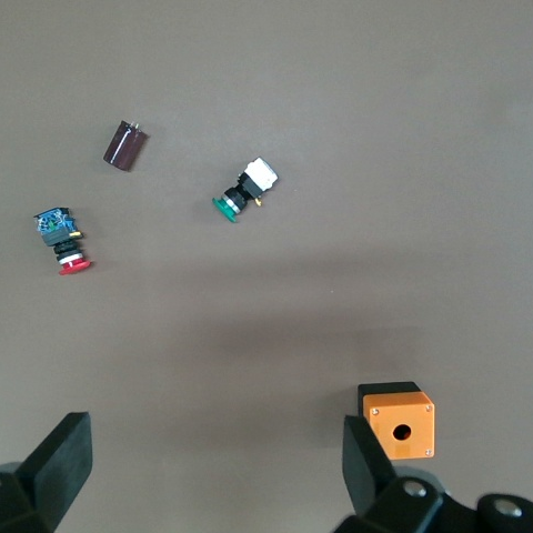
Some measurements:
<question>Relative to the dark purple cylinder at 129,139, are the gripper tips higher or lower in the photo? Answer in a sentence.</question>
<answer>The gripper tips are lower in the photo.</answer>
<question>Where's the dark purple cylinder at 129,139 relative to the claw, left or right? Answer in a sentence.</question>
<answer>In the photo, the dark purple cylinder at 129,139 is found to the left of the gripper.</answer>
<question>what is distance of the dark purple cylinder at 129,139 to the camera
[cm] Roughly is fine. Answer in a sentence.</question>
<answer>The distance between the lens and the dark purple cylinder at 129,139 is 50 centimetres.</answer>
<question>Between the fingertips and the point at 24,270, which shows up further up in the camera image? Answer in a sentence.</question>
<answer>In the camera image, the point at 24,270 appears further up.</answer>
